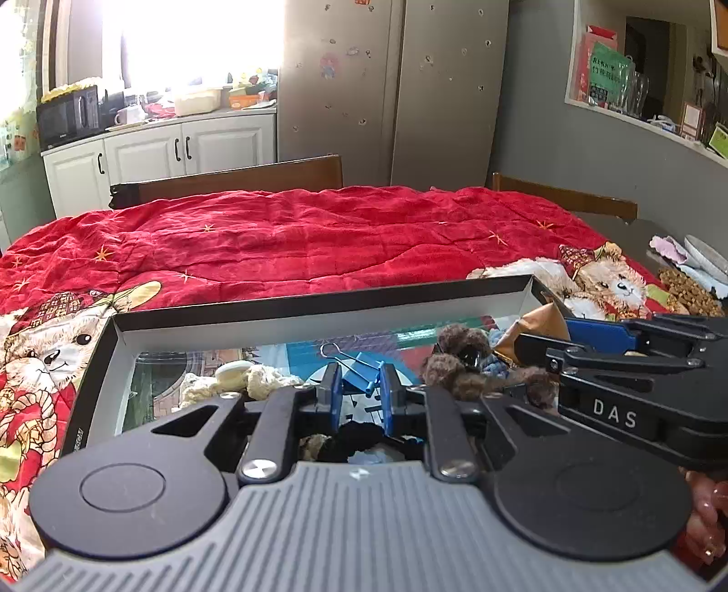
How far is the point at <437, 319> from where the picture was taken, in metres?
I'd say 0.243 metres.
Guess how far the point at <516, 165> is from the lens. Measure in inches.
50.4 inches from the camera.
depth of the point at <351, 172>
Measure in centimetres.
About 126.9 centimetres.
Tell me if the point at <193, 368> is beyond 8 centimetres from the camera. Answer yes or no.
Yes.
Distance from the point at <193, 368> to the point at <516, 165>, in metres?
Around 1.458 metres, point to point.
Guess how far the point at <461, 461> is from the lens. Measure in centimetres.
6.1 centimetres, roughly.
